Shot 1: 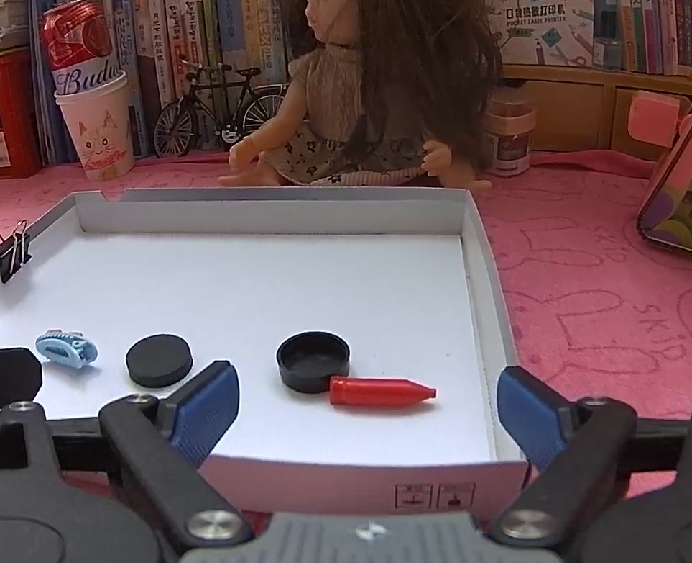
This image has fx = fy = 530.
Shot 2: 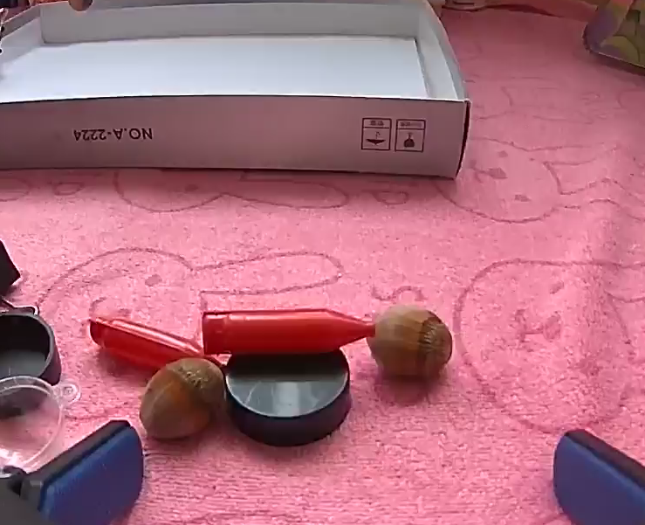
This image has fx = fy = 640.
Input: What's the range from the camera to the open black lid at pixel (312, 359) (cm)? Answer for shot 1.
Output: Roughly 24.8 centimetres.
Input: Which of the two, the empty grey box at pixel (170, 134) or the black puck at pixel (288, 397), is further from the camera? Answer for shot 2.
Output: The empty grey box.
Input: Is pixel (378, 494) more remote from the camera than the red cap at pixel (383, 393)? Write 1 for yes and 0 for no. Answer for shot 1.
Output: 0
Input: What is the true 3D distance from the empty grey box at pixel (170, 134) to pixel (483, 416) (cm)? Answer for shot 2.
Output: Roughly 17.7 centimetres.
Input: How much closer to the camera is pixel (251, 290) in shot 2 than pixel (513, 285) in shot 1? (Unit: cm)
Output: 9.2 centimetres.
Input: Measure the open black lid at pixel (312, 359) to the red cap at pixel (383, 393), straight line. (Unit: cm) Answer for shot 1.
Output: Roughly 4.0 centimetres.
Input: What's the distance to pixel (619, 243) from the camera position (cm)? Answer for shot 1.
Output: Roughly 34.4 centimetres.
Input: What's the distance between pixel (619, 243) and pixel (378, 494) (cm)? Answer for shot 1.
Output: Roughly 27.1 centimetres.
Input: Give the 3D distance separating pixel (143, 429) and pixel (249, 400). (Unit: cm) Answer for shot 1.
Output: Roughly 15.9 centimetres.
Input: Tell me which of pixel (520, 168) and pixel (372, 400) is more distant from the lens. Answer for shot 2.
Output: Pixel (520, 168).
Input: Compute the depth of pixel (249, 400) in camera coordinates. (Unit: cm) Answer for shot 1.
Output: Roughly 23.8 centimetres.
